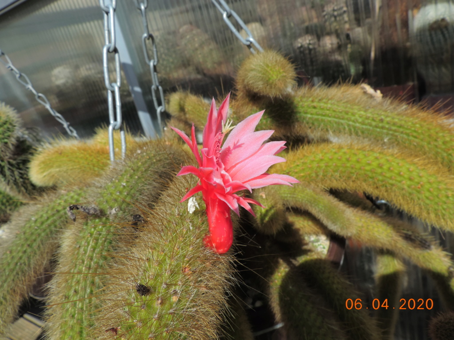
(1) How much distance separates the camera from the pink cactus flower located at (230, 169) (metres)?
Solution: 0.141 metres
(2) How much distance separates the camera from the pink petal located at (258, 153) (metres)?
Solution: 0.137 metres
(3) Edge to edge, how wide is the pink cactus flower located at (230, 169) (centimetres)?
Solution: 4.5 centimetres
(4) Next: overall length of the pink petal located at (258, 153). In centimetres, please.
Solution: 2.5 centimetres
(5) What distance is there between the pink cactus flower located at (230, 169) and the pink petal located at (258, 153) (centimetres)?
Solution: 1.3 centimetres
